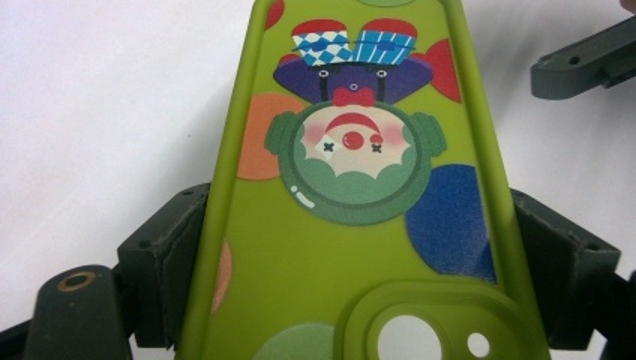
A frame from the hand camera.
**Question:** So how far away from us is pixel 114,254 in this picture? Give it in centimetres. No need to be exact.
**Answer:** 16

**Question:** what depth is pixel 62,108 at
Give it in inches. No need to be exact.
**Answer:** 7

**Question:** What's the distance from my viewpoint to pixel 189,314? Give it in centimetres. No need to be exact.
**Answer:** 7

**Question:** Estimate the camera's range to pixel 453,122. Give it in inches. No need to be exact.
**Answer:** 3

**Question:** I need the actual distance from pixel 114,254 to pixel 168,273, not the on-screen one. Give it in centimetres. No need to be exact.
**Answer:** 12

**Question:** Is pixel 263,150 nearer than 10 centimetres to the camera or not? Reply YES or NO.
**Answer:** YES.

